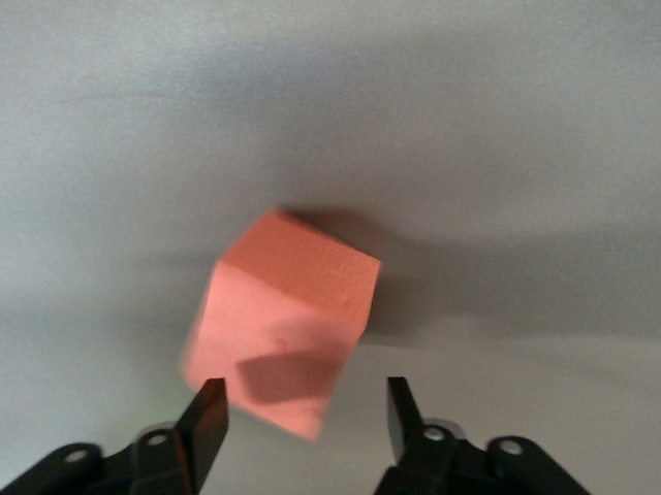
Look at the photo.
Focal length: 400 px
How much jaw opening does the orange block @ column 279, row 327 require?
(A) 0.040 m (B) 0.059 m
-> B
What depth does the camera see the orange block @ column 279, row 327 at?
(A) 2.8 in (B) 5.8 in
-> B
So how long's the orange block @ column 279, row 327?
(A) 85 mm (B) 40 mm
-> A
